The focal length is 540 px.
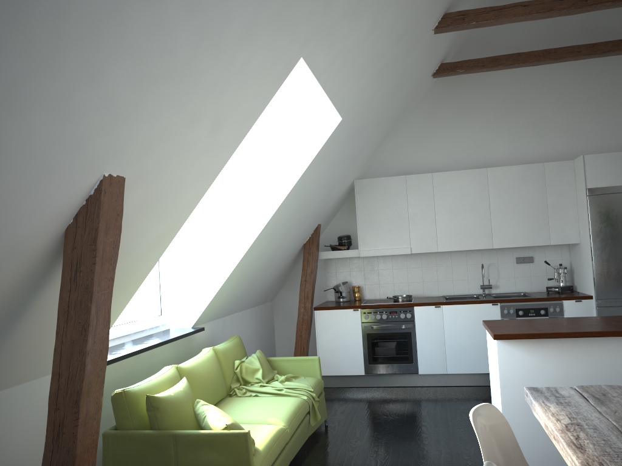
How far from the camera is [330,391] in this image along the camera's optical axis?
5913 mm

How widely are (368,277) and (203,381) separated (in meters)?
3.34

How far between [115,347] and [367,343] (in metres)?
3.05

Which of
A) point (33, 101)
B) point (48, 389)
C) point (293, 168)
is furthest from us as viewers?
point (293, 168)

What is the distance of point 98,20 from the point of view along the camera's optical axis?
1.60 meters

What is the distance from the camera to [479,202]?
6.03 metres

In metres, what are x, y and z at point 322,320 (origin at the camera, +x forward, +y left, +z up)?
(6.08, -0.13, -0.99)

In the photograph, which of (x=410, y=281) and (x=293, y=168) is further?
(x=410, y=281)

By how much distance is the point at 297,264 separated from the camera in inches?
267

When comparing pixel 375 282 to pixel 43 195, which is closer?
pixel 43 195

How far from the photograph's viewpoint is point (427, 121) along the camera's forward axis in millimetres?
6638

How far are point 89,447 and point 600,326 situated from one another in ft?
10.2

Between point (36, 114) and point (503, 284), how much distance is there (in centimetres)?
577

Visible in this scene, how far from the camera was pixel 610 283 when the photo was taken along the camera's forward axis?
5436 mm

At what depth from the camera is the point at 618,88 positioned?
20.3 feet

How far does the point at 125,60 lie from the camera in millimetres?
1803

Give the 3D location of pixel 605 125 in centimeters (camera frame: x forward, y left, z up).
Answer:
(621, -339, 124)

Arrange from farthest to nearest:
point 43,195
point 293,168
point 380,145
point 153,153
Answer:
1. point 380,145
2. point 293,168
3. point 153,153
4. point 43,195

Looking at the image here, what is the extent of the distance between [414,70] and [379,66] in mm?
1235

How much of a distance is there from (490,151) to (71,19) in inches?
225

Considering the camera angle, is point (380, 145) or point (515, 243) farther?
point (380, 145)

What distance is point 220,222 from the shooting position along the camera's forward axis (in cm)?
454

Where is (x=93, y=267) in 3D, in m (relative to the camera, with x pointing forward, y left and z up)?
(2.11, 0.85, -0.14)
